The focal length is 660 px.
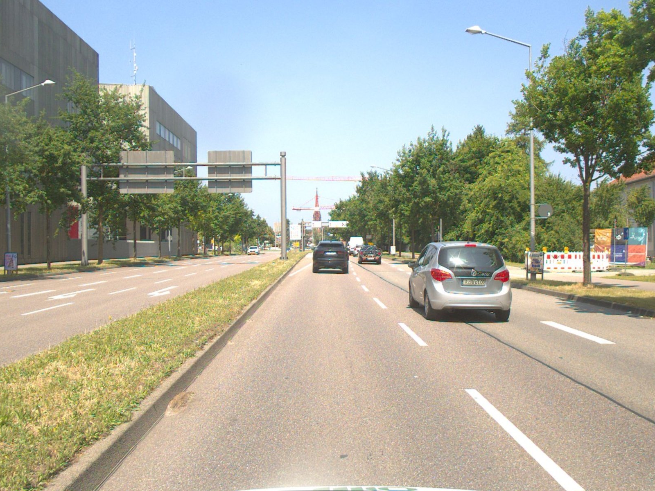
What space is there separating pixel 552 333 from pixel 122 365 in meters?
7.74

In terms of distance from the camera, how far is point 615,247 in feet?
152

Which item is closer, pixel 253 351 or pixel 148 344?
pixel 148 344

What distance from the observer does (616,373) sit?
7.94 m

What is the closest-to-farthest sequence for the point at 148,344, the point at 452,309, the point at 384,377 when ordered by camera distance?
the point at 384,377 < the point at 148,344 < the point at 452,309

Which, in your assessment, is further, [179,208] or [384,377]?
[179,208]

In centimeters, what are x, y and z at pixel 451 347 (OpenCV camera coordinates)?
(185, 145, 987)

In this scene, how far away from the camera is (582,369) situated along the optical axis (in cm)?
823

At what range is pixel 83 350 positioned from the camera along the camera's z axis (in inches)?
304

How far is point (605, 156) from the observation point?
2242cm

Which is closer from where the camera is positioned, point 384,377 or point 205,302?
point 384,377

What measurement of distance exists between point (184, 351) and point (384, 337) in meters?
4.03

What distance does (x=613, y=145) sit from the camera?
814 inches

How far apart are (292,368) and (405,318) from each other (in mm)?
5848

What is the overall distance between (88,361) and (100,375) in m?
0.91

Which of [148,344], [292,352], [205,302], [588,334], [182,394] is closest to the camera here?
[182,394]

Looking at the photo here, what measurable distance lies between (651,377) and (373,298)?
36.4 feet

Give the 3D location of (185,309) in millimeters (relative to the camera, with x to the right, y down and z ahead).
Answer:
(-2649, 1135, 12315)

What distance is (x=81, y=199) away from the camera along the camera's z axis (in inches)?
1710

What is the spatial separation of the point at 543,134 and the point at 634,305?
793 centimetres

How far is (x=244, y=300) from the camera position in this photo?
14424 millimetres

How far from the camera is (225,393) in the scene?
675 cm

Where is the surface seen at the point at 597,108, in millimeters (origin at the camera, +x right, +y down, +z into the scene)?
(10110, -4916, 24744)
